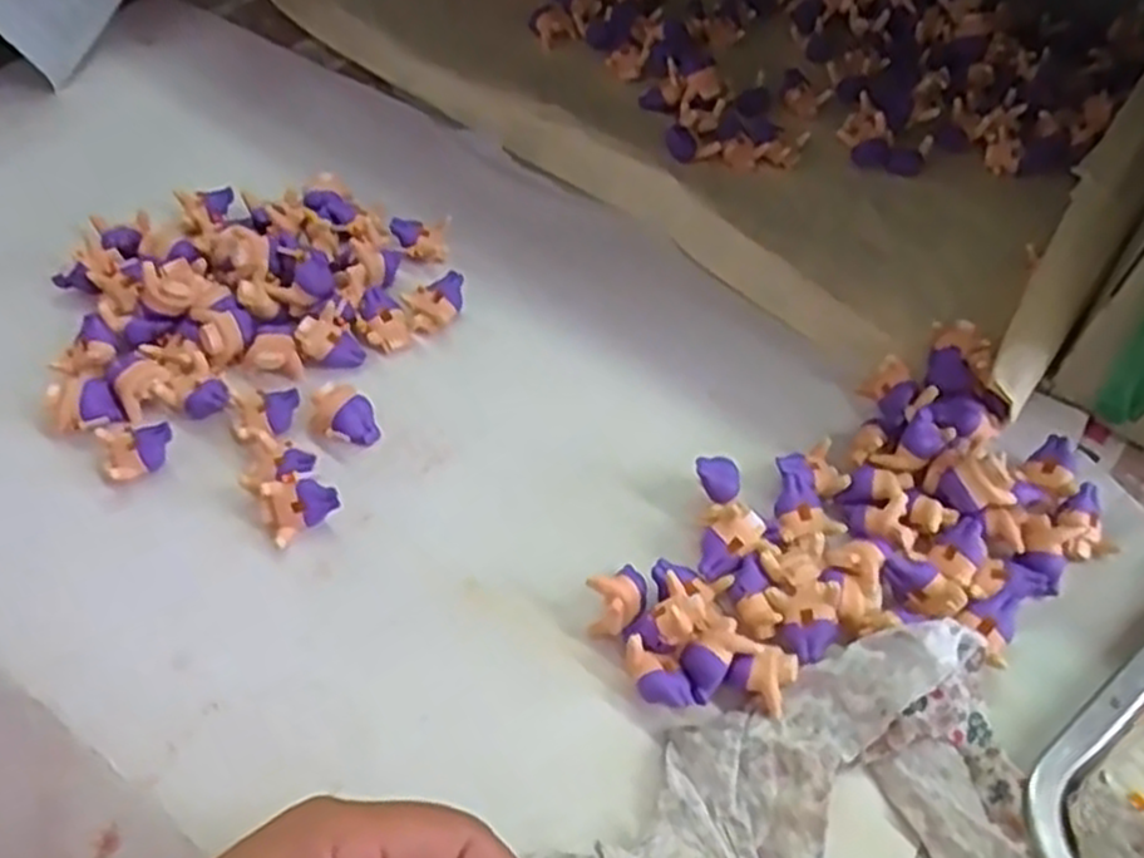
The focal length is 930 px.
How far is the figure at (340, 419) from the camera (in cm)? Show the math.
Edges: (309, 425), (378, 425)
Real span ~ 3.1 cm
Span in pixels = 378 - 309 = 69 px
Depth = focal length * real span / span in pixels = 930 * 3.1 / 69 = 41.8 cm
